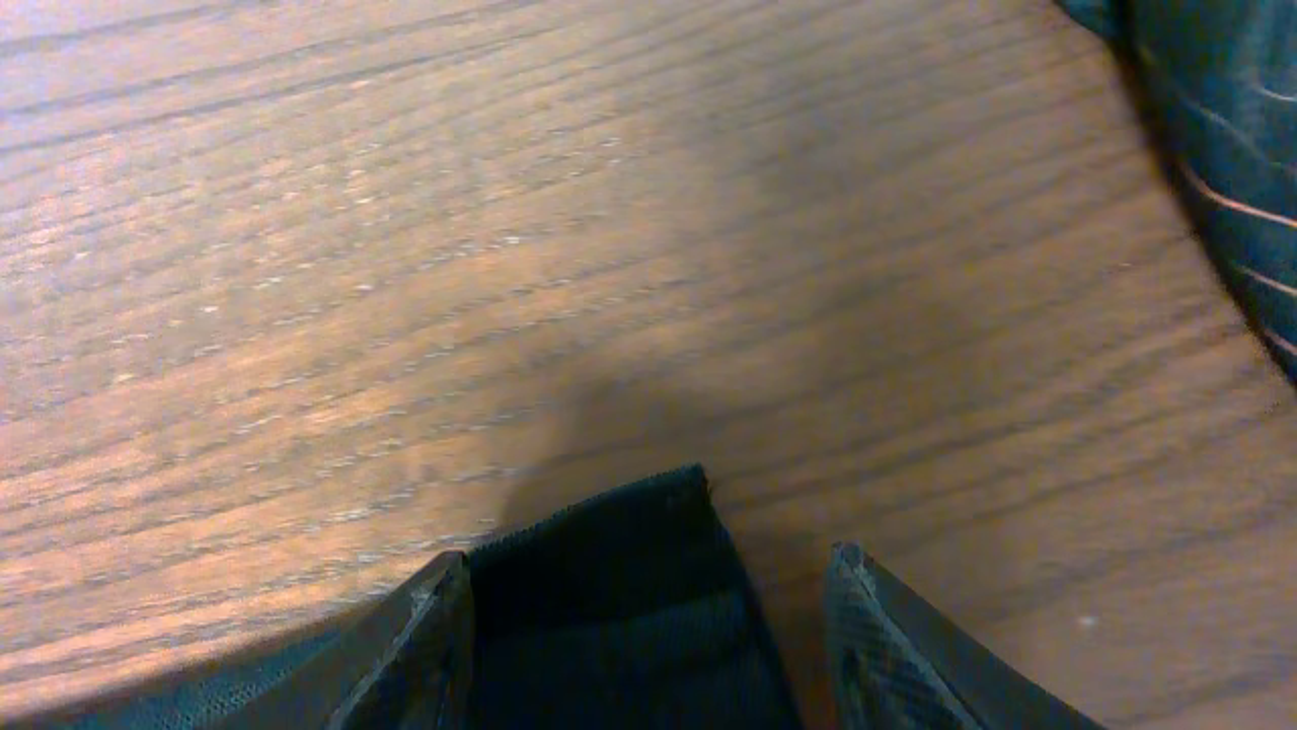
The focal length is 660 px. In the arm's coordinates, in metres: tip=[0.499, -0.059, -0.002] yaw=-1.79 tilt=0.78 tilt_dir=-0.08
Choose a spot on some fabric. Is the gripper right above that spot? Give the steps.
Fabric: pixel (1208, 47)
Where the gripper would land: (647, 603)
Offset right in the picture ≈ 0.092 m
Offset up in the picture ≈ 0.084 m
Picture right, in the arm's axes = (cos(yaw), sin(yaw)) = (cos(-1.79), sin(-1.79)) = (-0.217, -0.976)
Picture up, in the arm's axes = (-sin(yaw), cos(yaw)) = (0.976, -0.217)
Move = offset right × picture right + offset up × picture up = 0.092 × (-0.217, -0.976) + 0.084 × (0.976, -0.217) = (0.062, -0.108) m
Target = tip + move = (0.499, -0.059) + (0.062, -0.108) = (0.561, -0.167) m
Length of the move = √(0.062² + (-0.108)²) = 0.125 m
Lined up (within 0.02 m)? 0.125 ≥ 0.02, so no
